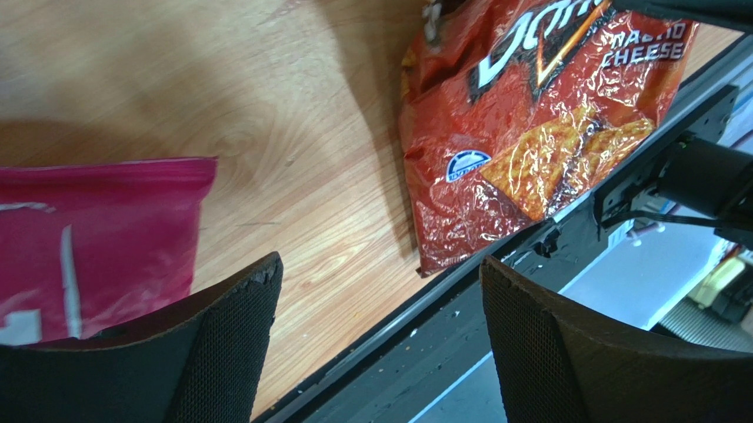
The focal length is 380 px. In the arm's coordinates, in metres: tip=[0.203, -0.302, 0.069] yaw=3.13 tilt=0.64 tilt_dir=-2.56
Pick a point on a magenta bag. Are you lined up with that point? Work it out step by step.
Magenta bag: pixel (100, 221)
Where the gripper would land if it went straight down: (319, 201)
Gap right in the image: about -0.084 m
Gap up in the image: about 0.030 m, ignoring height (the point only appears below the landing spot because of the viewpoint)
Image right, in the arm's axes = (cos(yaw), sin(yaw)) = (cos(3.13), sin(3.13)) = (-1.000, 0.012)
Image up, in the arm's axes = (-sin(yaw), cos(yaw)) = (-0.012, -1.000)
Move = gap right * image right + gap up * image up = -0.084 * (-1.000, 0.012) + 0.030 * (-0.012, -1.000) = (0.084, -0.031) m
Target = tip + move = (0.203, -0.302) + (0.084, -0.031) = (0.287, -0.333) m
Length of the move = sqrt(0.084^2 + (-0.031)^2) = 0.090 m
Lined up (within 0.02 m)? 0.090 >= 0.02, so no
